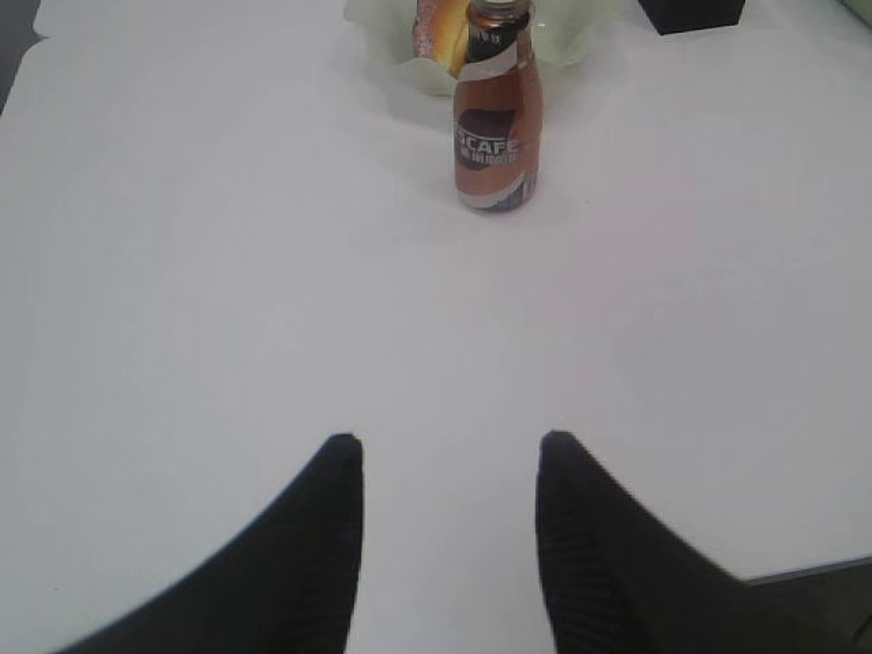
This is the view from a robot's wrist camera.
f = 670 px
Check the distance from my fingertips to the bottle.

12.6 in

